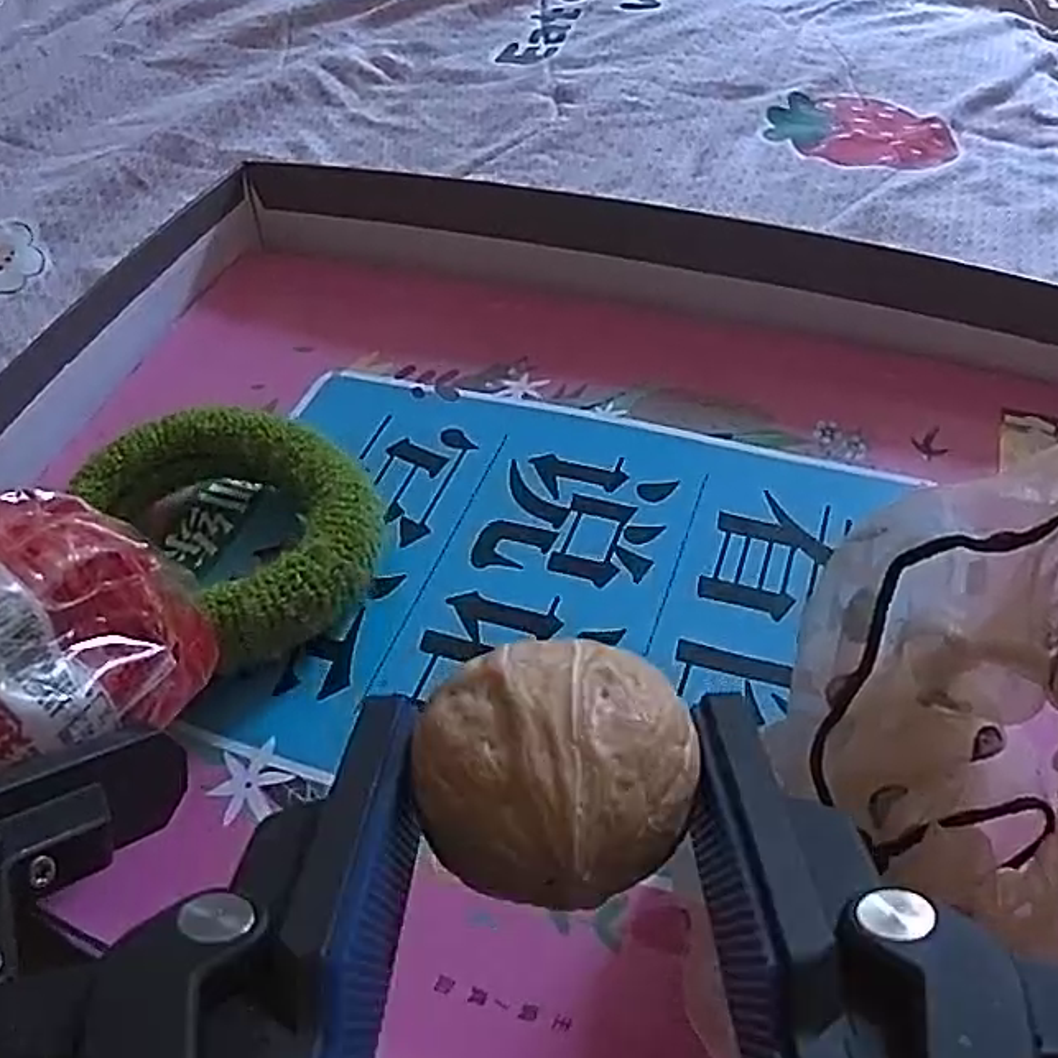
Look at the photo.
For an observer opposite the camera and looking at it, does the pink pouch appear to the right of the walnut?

No.

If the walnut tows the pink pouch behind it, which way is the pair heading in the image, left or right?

Left.

